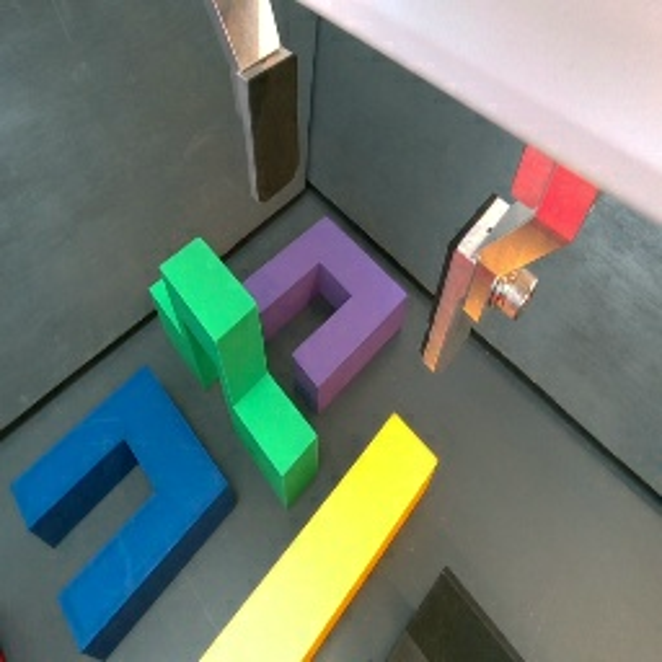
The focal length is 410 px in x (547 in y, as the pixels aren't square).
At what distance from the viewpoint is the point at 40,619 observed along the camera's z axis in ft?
0.82

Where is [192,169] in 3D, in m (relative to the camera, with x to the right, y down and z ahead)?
(-0.119, -0.112, 0.367)

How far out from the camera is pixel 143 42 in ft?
1.10

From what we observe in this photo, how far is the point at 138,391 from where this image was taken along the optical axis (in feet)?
0.95

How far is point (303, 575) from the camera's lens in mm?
227

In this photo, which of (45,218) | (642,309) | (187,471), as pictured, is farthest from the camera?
(45,218)

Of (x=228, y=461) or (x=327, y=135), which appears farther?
(x=327, y=135)

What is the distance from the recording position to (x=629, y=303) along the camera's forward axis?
0.29m

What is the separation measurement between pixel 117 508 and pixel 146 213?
0.18 meters

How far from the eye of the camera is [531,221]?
0.10 meters

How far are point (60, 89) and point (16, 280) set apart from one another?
0.12m

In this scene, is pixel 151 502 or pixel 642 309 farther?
pixel 642 309

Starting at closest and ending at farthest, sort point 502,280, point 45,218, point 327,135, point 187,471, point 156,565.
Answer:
point 502,280 → point 156,565 → point 187,471 → point 45,218 → point 327,135

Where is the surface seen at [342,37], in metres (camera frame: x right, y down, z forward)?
(0.020, -0.225, 0.406)

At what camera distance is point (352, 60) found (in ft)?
1.32

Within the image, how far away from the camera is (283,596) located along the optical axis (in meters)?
0.22

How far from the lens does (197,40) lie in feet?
1.18

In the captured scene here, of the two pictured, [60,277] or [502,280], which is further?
[60,277]

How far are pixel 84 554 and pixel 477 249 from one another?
0.29 metres

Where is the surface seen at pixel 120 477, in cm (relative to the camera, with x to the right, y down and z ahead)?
(-14.5, 7.7, 28.8)

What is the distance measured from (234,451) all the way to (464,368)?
192 mm

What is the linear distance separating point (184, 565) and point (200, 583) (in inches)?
0.54

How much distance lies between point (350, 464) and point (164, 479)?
12.8 centimetres
